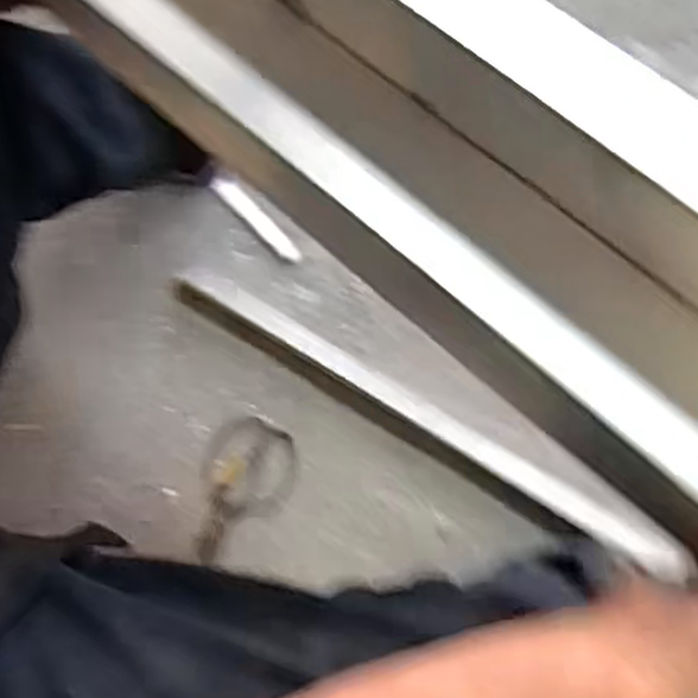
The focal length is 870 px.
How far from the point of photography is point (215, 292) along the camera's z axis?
3.353 ft

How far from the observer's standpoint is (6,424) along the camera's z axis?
975 mm

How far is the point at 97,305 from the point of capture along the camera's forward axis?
101.2cm

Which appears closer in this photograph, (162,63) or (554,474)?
(162,63)

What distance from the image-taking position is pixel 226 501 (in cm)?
94.0

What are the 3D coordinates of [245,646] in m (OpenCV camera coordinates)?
(-0.053, 0.151, 0.449)

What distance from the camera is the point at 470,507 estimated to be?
3.003 ft

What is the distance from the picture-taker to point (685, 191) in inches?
16.50

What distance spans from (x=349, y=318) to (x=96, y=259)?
1.016 ft

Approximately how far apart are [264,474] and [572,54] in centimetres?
62.1

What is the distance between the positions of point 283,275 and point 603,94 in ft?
2.093

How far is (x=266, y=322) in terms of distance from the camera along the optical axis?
1.009 m

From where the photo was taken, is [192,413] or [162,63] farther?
[192,413]

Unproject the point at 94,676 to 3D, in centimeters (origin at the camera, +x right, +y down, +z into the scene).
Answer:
(-12.5, 16.1, 43.6)

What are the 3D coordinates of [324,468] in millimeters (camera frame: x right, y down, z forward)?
(-27, 129, 952)

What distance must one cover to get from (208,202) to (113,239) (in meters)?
0.121

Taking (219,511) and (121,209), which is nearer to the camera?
(219,511)

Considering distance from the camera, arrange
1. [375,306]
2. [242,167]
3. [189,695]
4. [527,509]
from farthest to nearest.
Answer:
[375,306], [527,509], [242,167], [189,695]

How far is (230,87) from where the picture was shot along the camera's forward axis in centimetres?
52.3

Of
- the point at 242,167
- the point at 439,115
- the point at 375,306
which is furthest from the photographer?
the point at 375,306

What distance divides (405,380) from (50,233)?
1.494ft

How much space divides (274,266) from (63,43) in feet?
1.177

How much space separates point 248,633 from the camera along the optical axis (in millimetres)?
454
